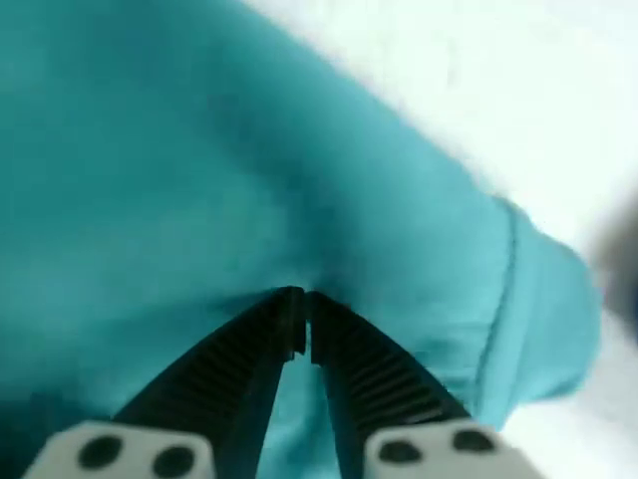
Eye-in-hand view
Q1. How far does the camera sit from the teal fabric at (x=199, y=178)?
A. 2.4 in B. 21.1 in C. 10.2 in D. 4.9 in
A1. D

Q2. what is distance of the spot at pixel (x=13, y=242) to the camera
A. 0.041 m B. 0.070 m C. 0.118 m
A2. C

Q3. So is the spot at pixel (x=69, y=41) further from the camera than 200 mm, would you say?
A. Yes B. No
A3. B

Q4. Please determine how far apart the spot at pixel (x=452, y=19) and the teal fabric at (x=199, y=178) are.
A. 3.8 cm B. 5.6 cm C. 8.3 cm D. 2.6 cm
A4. C

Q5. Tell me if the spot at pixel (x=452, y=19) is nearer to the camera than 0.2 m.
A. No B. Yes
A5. B

